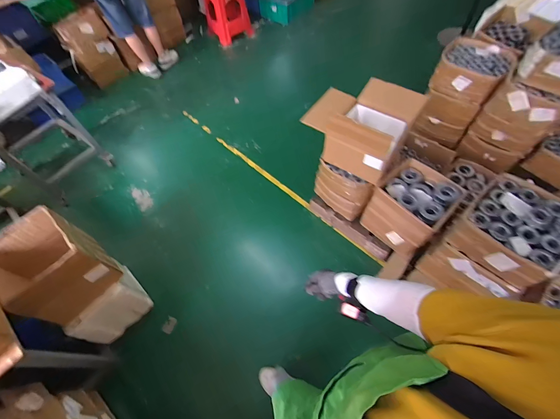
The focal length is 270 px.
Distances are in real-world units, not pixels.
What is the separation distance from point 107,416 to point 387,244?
1594 millimetres

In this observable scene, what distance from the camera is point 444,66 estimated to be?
1.580 m

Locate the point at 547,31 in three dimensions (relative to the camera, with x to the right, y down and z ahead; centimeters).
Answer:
(121.1, -80.6, 122.5)

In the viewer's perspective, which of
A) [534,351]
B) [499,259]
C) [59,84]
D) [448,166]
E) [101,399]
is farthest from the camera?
[59,84]

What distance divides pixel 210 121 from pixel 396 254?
5.817 ft

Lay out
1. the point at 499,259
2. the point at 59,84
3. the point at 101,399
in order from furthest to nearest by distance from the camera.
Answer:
1. the point at 59,84
2. the point at 101,399
3. the point at 499,259

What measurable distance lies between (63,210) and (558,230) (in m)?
2.626

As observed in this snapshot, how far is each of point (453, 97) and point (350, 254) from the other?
3.830 ft

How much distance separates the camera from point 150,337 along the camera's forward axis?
152.8 centimetres

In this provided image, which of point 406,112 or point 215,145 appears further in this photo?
point 215,145

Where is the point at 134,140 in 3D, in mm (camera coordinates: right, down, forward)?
(-1173, -560, 2177)

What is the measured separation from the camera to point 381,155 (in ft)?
3.821

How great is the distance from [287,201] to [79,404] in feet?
4.918

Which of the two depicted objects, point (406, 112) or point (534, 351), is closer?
point (534, 351)

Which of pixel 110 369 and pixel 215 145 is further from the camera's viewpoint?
pixel 215 145

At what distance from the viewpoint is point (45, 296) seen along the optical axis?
1.064m

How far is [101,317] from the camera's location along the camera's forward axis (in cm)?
128.6

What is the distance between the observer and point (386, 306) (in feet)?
1.672

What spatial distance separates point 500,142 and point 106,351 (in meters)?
2.818

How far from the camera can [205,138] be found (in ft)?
7.228

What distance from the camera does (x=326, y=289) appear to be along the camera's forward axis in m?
0.673

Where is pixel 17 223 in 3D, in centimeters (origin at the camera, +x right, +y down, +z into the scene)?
(-108.6, 5.7, 111.8)

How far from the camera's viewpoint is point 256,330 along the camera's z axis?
2346 millimetres
